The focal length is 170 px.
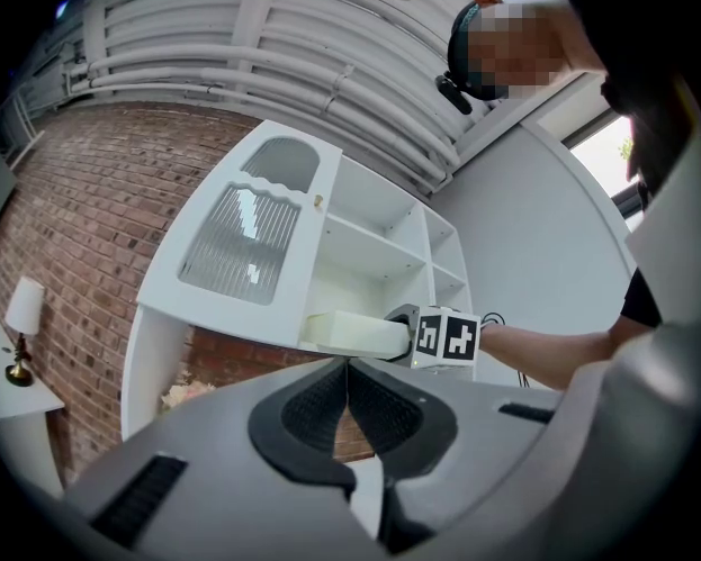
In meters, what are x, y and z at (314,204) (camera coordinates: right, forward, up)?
(-0.089, 0.394, 0.191)

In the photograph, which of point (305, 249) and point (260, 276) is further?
point (305, 249)

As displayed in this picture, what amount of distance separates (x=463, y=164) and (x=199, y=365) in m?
2.13

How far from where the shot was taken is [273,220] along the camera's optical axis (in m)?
0.34

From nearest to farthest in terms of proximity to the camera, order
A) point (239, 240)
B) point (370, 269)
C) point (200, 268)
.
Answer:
1. point (200, 268)
2. point (239, 240)
3. point (370, 269)

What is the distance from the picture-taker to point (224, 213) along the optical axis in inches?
11.54

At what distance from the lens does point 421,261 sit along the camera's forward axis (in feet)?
1.93

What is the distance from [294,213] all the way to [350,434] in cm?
81.0

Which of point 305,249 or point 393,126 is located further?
point 393,126

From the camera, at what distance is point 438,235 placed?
0.89 meters

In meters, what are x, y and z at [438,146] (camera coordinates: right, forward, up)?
(0.624, 0.933, 0.945)

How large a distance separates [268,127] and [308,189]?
314mm

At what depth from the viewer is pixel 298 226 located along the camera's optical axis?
35.7 centimetres

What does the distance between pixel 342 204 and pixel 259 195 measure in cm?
49.3

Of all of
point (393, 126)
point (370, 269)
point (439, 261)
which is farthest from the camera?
point (393, 126)

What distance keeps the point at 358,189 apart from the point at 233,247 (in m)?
0.59

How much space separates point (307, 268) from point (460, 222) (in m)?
1.34

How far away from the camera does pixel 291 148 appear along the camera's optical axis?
0.43 m

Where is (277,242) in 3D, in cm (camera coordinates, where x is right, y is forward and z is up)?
(-15.1, 33.0, 7.9)

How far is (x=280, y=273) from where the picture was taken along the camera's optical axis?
1.020 ft

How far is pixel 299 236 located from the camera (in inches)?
13.84

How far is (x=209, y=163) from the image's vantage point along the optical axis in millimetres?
595

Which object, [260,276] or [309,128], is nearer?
[260,276]
